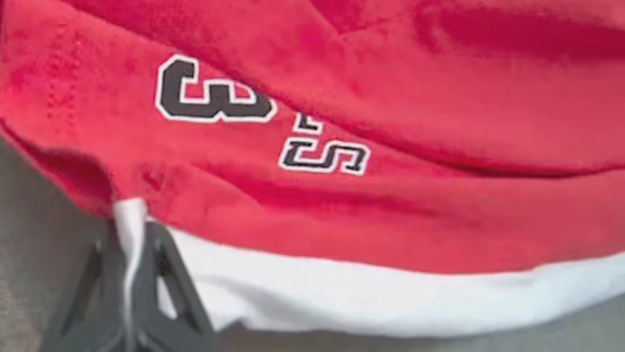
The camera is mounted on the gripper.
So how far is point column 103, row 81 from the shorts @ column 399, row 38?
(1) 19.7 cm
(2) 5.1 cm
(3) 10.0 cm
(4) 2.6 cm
(3) 10.0 cm
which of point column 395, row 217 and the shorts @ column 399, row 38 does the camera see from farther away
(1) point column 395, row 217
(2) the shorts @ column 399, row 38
(2) the shorts @ column 399, row 38
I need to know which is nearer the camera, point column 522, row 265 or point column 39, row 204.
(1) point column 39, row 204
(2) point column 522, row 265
(1) point column 39, row 204
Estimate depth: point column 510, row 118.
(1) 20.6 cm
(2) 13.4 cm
(1) 20.6 cm
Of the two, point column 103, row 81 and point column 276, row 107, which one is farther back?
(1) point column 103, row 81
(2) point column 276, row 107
(2) point column 276, row 107
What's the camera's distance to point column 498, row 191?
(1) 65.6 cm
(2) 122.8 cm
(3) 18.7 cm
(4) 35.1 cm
(3) 18.7 cm
